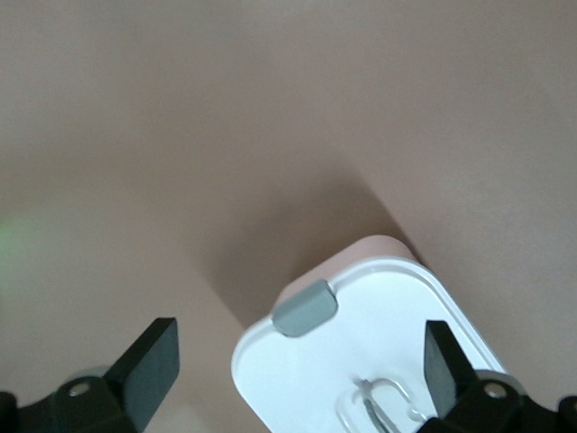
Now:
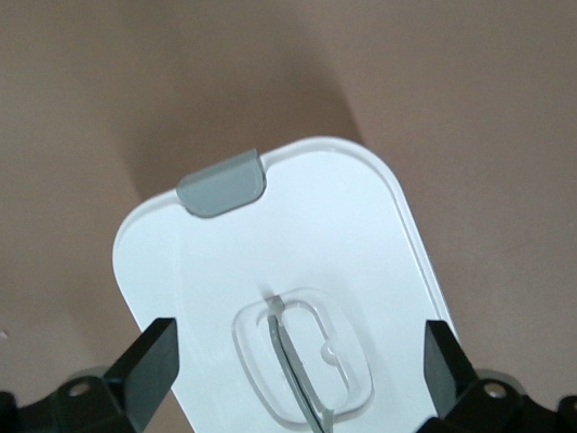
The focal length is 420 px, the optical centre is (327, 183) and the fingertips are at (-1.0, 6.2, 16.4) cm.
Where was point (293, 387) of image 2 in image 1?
out of view
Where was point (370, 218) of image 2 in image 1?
[421, 311]
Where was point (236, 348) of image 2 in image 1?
[341, 424]
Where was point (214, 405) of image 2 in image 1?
out of view
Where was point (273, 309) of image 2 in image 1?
[364, 390]
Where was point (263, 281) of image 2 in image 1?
[351, 371]
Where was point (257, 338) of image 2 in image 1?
[356, 413]
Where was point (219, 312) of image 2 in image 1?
[324, 401]
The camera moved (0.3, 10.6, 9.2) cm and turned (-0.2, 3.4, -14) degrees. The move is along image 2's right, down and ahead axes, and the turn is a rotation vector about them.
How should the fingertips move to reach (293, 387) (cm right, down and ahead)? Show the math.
In image 1: out of view, so can't triangulate
Depth by eye ≈ 31.5 cm
Right of the camera = (x − centre x) × depth ÷ focal length = (293 − 327) × 31.5 ÷ 420 = -2.5 cm
Down from the camera = (y − centre y) × depth ÷ focal length = (387 − 183) × 31.5 ÷ 420 = 15.3 cm
Offset = (right, down, depth) − fingertips = (-2.5, 15.3, 31.5) − (-1.0, 6.2, 16.4) = (-1.5, 9.1, 15.1) cm
Would closing now pinch that exact spot? no
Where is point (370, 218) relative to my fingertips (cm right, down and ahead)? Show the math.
In image 1: (421, 311)
Lens distortion: small
With the camera's turn undone = (421, 311) rotated by (0.2, -3.4, 14) degrees = (362, 324)
Disparity in y = 324 − 218 = 106 px
Pixels from centre = 324 − 183 = 141 px
Depth = (focal length × move down − pixels from centre × move ahead) ÷ disparity = (420 × 10.6 − 141 × 9.2) ÷ 106 = (4452 − 1297.2) ÷ 106 = 3154.8 ÷ 106 = 29.8 cm
Right of the camera = (x − centre x) × depth ÷ focal length = (370 − 327) × 29.8 ÷ 420 = 3.1 cm
Down from the camera = (y − centre y) × depth ÷ focal length = (218 − 183) × 29.8 ÷ 420 = 2.5 cm
Offset = (right, down, depth) − fingertips = (3.1, 2.5, 29.8) − (-1.0, 6.2, 16.4) = (4.1, -3.7, 13.4) cm
Would closing now pinch that exact spot? no
